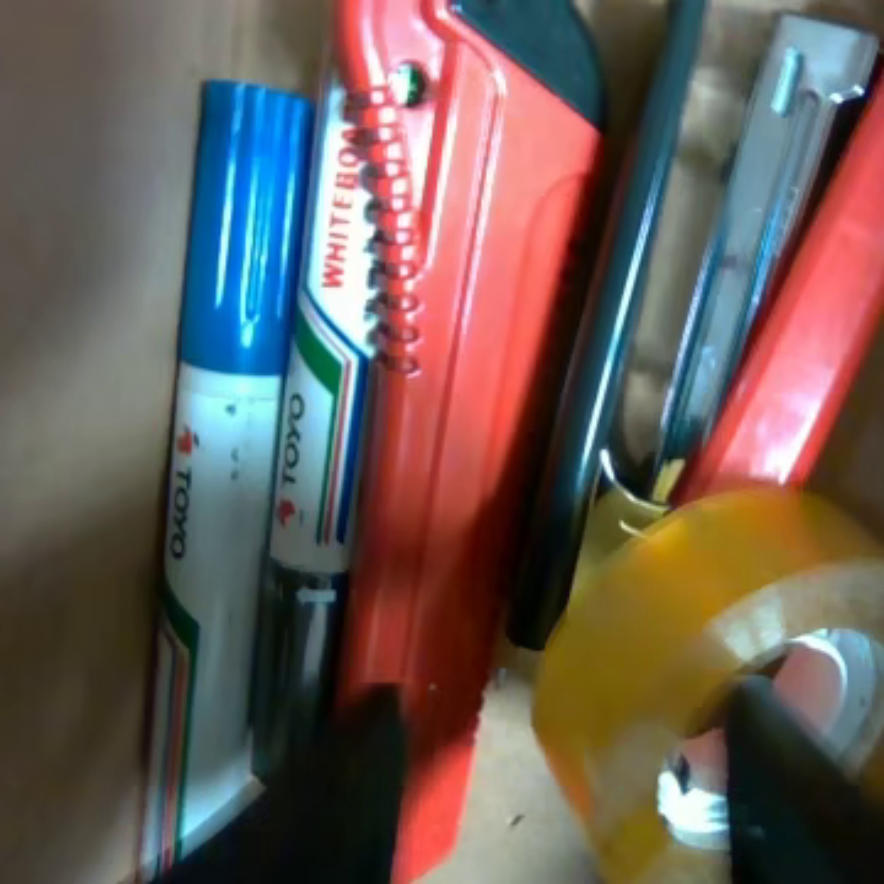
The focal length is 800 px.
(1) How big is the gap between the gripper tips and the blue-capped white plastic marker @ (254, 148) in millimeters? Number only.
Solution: 80
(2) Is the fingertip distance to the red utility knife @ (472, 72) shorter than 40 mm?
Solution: No
